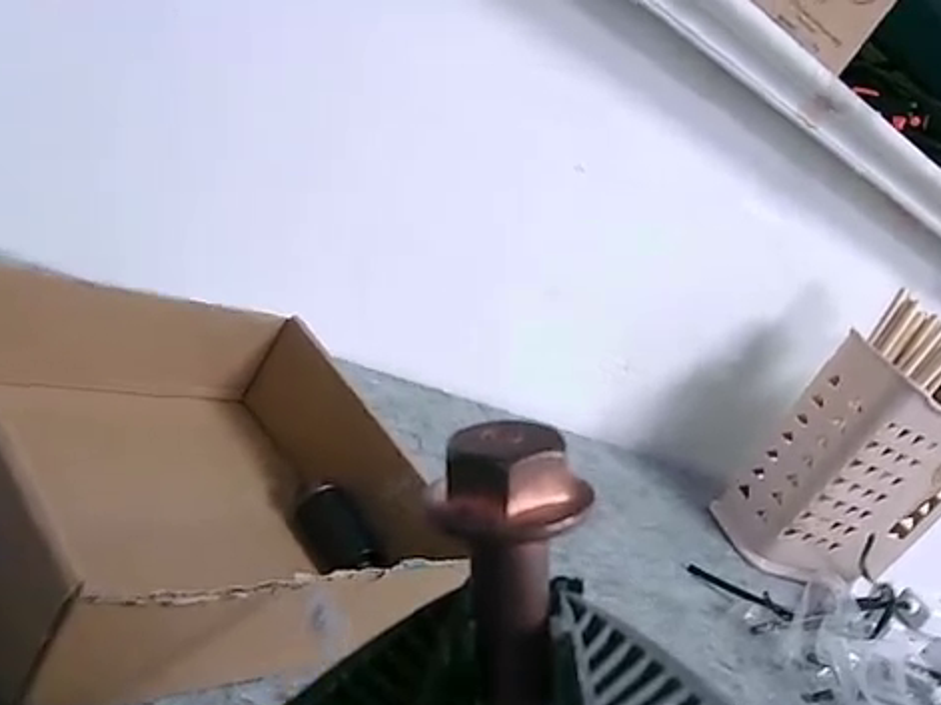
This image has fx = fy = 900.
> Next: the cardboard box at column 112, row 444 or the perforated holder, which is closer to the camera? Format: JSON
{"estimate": "cardboard box"}
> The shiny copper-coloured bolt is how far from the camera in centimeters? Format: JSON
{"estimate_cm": 11.9}
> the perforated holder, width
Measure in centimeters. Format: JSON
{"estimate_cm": 15.4}
